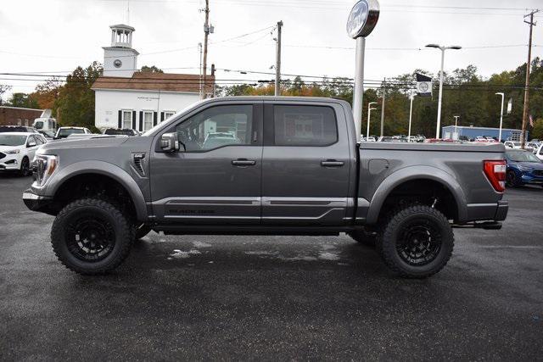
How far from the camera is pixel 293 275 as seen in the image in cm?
567

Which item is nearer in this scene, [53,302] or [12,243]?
[53,302]

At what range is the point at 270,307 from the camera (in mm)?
4582

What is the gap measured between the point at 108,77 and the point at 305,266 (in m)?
53.9

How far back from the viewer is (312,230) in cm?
558

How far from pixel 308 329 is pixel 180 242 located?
12.5 feet

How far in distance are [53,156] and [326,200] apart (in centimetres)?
307

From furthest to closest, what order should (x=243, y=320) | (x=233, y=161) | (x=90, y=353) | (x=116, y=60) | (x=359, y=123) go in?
(x=116, y=60) > (x=359, y=123) > (x=233, y=161) > (x=243, y=320) > (x=90, y=353)

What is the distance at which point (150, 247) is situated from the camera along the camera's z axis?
7.02 meters

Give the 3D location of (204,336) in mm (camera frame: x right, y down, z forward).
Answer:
(-534, 1229, 3865)

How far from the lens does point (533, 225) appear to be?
32.0 feet

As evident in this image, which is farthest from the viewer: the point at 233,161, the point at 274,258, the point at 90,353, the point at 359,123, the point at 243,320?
the point at 359,123

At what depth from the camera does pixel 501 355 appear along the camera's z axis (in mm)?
3611

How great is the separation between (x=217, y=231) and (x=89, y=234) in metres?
1.46

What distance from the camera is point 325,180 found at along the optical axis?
5434 millimetres

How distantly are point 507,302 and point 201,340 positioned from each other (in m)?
3.10

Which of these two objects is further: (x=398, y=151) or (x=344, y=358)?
(x=398, y=151)

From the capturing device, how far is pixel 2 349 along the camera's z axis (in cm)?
353

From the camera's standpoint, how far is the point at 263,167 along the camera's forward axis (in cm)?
540

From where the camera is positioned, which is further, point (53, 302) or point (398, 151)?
point (398, 151)

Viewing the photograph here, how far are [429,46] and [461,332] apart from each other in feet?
101

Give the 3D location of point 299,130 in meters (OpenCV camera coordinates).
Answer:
(0.32, -0.58, 5.58)

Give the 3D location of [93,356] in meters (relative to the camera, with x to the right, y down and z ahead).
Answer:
(-1.26, 1.24, 3.46)
